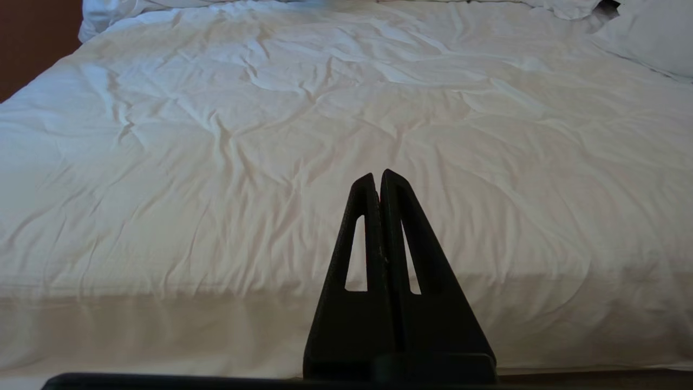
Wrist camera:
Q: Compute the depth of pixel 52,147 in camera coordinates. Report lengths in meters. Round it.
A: 0.60
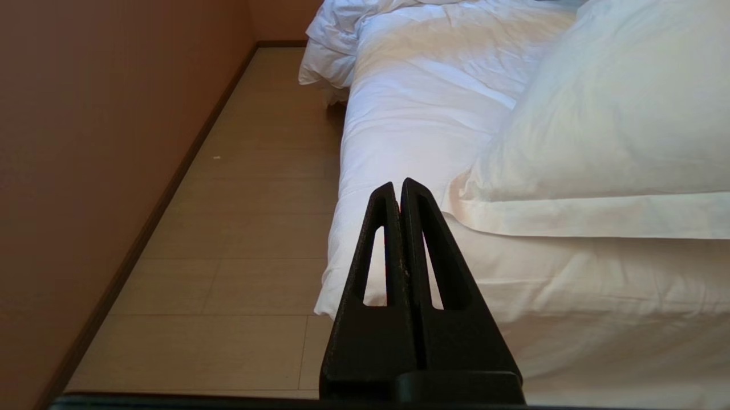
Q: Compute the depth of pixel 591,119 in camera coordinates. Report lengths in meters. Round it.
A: 0.40
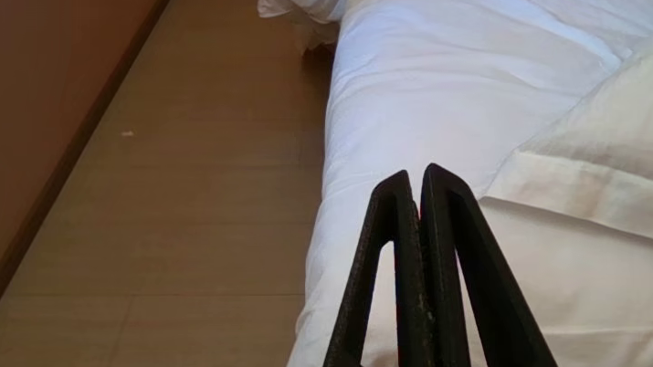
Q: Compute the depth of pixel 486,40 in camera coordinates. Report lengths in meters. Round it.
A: 0.71
